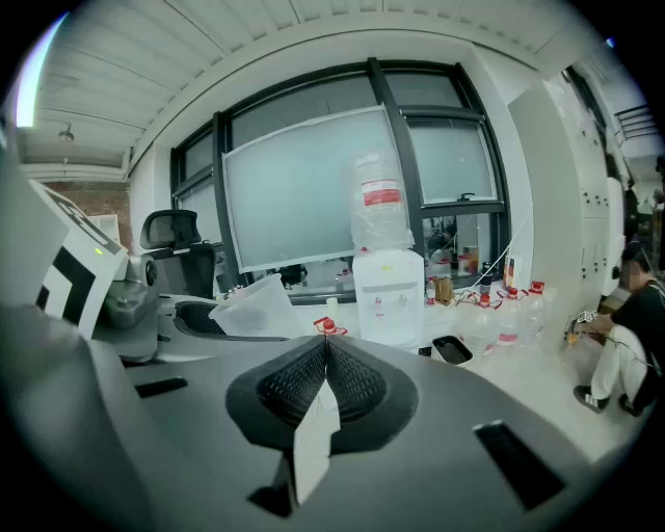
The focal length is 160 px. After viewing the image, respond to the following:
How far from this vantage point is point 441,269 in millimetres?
1435

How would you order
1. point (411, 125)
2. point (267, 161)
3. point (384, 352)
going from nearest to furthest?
1. point (384, 352)
2. point (411, 125)
3. point (267, 161)

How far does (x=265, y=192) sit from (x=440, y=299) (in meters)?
1.641

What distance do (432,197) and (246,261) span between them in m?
1.732

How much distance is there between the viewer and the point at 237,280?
141.8cm

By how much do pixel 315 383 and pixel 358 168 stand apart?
692mm

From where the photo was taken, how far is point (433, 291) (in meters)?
0.950

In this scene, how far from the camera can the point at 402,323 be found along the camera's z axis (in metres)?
0.689

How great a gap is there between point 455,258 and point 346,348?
1.834 m

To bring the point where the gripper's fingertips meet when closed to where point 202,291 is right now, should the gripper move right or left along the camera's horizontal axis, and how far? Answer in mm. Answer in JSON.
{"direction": "left", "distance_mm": 765}

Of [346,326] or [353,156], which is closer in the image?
[353,156]

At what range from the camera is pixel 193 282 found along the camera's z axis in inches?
27.96

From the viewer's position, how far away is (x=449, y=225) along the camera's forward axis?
1.309 metres

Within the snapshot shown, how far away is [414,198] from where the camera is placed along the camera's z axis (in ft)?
3.330

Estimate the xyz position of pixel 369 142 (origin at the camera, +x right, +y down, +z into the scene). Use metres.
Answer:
(0.304, -0.935, 1.042)

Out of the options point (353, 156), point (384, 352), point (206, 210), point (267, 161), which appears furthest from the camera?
point (206, 210)

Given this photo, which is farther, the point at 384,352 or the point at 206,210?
the point at 206,210

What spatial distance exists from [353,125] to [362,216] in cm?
99.1

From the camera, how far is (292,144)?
1129 mm

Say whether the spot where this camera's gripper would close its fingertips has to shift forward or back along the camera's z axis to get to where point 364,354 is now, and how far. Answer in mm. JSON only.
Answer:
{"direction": "back", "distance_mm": 30}

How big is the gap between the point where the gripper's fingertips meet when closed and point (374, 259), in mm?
581

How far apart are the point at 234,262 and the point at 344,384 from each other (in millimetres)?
1641

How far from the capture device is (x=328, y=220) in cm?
122.6

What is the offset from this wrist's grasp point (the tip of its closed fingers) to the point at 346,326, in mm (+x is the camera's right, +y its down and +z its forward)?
(105, 351, 822)

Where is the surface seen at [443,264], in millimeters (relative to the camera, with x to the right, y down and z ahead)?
(1166, 28, 1424)

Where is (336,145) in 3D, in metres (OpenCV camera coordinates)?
(0.044, -0.922, 1.084)

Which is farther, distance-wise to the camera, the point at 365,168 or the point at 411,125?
the point at 411,125
